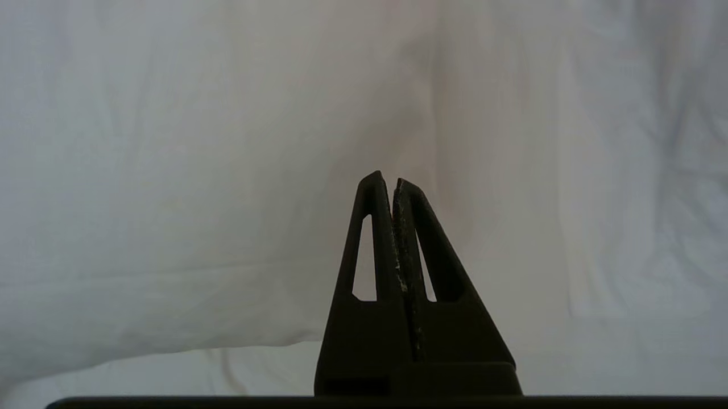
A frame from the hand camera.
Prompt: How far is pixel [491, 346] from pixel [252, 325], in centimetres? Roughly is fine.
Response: It comes to 15 cm.

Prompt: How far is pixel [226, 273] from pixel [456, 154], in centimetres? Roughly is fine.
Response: It comes to 17 cm.

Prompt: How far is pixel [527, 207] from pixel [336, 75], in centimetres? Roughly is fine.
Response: It comes to 18 cm.

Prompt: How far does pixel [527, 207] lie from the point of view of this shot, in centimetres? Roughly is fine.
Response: 27 cm, roughly.

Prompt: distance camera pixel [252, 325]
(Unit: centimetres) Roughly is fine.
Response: 19 cm or so.

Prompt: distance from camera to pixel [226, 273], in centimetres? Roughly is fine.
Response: That's 18 cm.

